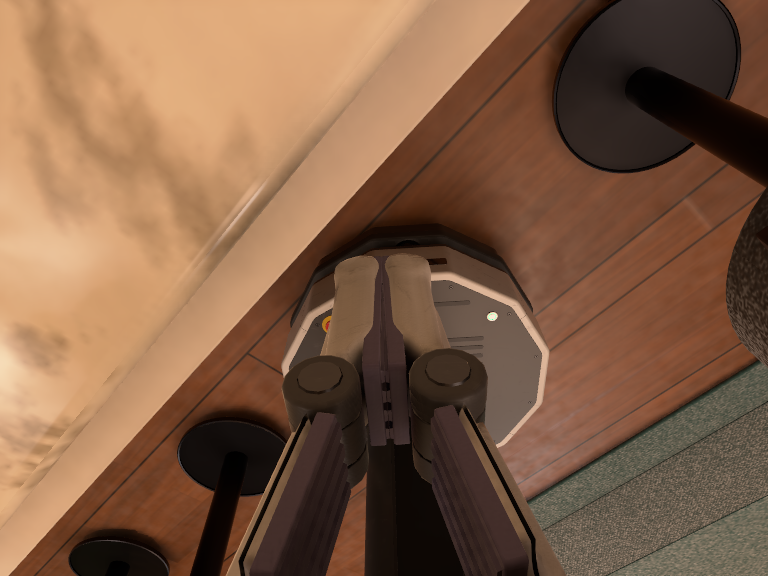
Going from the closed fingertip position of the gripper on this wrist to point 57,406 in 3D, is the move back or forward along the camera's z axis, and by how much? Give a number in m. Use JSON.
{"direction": "forward", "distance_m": 0.026}

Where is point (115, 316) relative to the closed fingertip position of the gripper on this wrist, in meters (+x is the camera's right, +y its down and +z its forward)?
(-0.073, -0.001, 0.008)

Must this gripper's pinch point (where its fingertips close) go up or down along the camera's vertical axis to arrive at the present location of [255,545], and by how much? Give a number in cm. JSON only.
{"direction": "down", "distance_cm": 2.7}

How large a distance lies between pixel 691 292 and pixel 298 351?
3.170 feet

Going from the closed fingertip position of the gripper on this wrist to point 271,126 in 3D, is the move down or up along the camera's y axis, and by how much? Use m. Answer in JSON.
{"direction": "up", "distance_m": 0.044}

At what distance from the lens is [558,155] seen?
111.0 centimetres

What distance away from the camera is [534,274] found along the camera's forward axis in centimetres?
126.9

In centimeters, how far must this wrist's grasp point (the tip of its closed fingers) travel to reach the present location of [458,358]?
3.7

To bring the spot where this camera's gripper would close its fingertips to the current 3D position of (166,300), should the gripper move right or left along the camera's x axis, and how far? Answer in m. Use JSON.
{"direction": "left", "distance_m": 0.059}

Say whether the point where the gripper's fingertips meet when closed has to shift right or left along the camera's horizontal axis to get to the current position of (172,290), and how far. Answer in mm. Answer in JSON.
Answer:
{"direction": "left", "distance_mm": 57}

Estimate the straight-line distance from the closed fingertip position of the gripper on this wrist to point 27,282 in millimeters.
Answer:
94

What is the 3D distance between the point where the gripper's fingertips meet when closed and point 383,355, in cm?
2.7

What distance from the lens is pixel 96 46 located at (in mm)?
107

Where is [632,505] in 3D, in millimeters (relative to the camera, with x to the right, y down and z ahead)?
(814, 713, 1735)

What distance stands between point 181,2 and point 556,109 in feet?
3.354

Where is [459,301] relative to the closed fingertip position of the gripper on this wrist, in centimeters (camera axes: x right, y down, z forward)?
(14.2, 1.7, 86.4)

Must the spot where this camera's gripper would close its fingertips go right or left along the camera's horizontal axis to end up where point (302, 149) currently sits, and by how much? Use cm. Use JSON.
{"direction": "left", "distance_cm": 1.9}

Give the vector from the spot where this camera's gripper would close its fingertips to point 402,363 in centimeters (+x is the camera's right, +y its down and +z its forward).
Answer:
(0.3, 0.6, -3.1)

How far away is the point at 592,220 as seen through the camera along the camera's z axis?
1.193 metres
